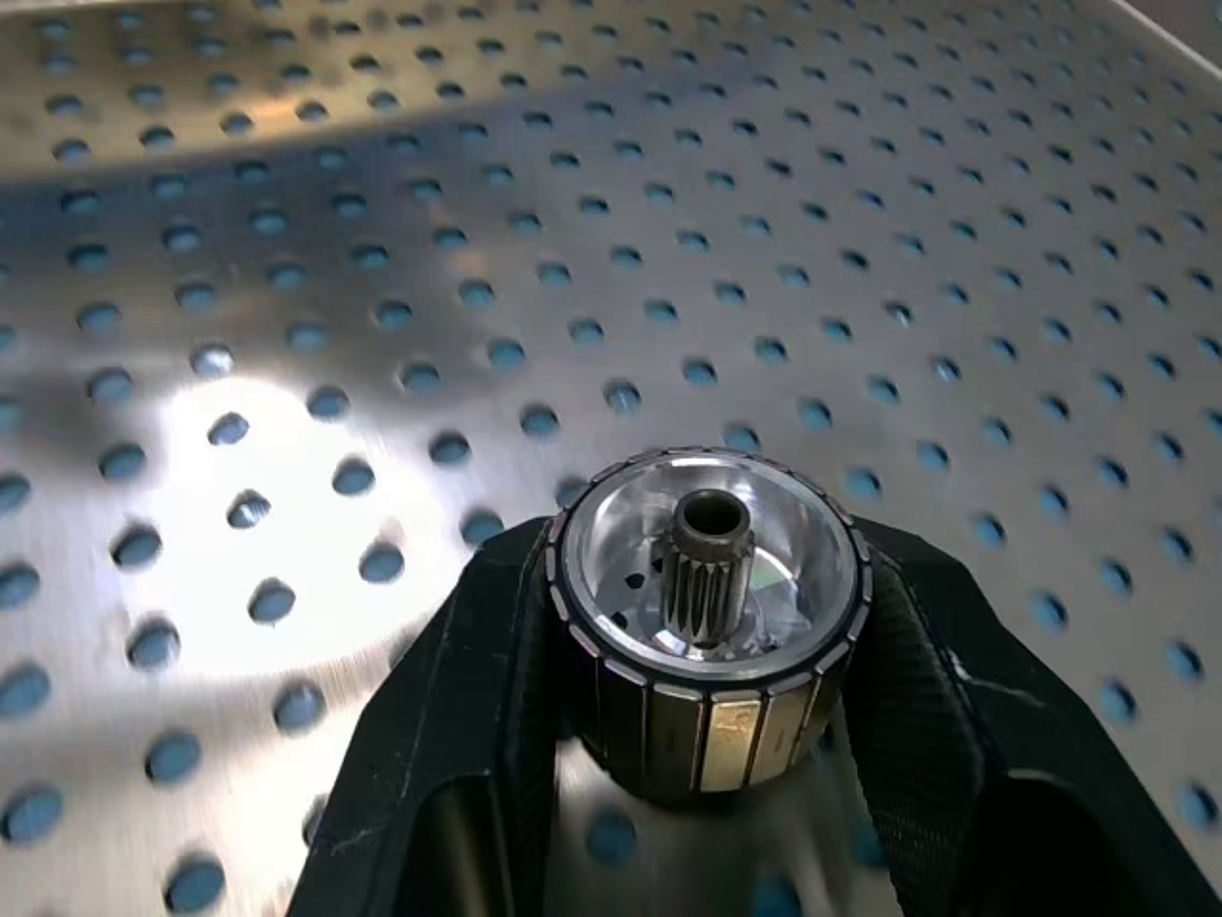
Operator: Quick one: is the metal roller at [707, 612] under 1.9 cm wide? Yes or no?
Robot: no
